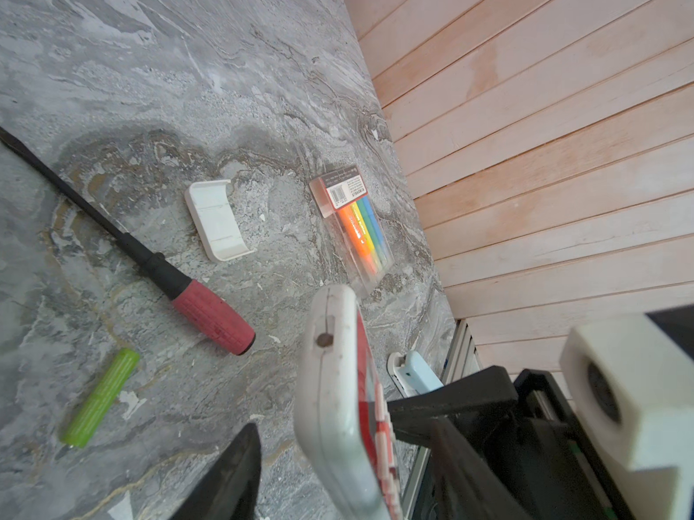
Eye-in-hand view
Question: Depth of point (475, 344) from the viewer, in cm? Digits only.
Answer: 68.3

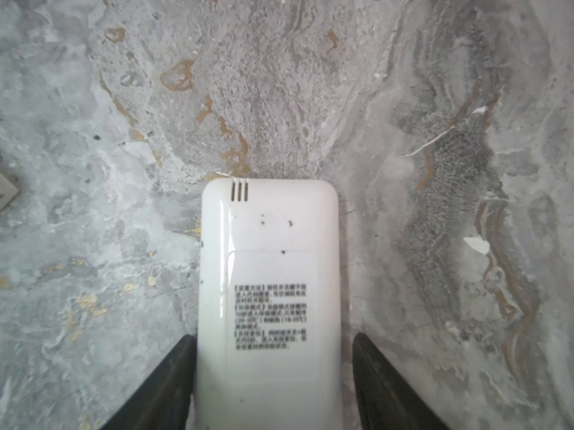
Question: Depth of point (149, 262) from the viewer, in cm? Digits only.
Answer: 9.8

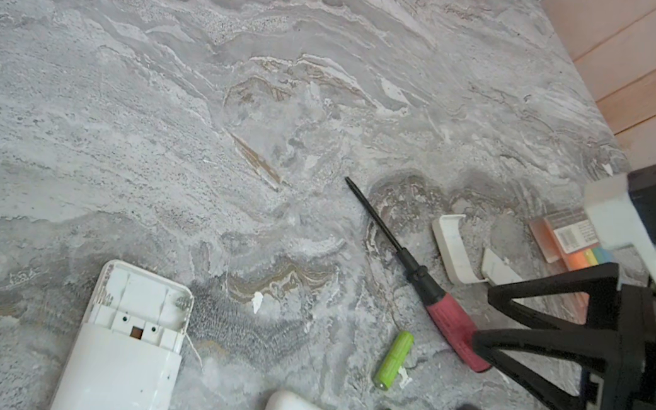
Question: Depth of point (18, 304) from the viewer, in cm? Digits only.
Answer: 18.7

